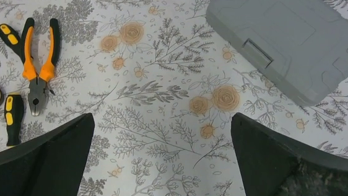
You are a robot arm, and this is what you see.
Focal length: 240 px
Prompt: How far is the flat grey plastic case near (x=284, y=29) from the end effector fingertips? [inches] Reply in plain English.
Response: The flat grey plastic case near (x=284, y=29) lies roughly 10 in from the fingertips.

